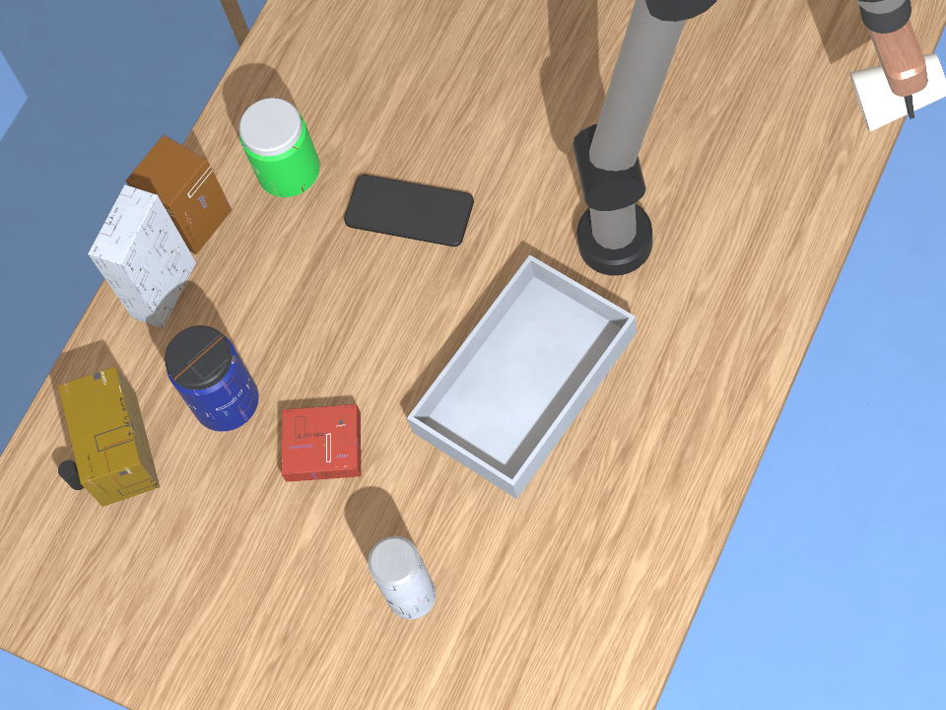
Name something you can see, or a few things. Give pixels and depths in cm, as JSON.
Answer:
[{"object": "jar", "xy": [211, 378], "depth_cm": 186.6}, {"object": "tray", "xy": [522, 376], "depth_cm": 196.9}]

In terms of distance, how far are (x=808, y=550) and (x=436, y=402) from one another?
100.4cm

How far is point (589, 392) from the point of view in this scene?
194.1cm

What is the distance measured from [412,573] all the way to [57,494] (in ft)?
1.544

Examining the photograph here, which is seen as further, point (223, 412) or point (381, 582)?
point (223, 412)

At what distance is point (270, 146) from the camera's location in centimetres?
200.1

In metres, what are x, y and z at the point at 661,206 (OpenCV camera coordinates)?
(0.220, -0.173, 2.039)

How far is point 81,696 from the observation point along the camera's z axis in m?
2.786

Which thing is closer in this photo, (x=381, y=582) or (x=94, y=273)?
(x=381, y=582)

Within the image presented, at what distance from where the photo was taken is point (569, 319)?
6.533 feet

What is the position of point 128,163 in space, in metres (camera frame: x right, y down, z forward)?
(-0.626, -0.349, 3.178)

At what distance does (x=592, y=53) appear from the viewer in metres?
2.133

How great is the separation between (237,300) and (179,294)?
0.233 ft

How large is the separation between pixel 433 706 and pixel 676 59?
831mm

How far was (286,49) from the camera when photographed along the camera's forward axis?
2.187 meters

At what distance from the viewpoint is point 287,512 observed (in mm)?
1939

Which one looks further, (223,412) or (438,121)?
(438,121)

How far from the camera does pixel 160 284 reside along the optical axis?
2.004 m
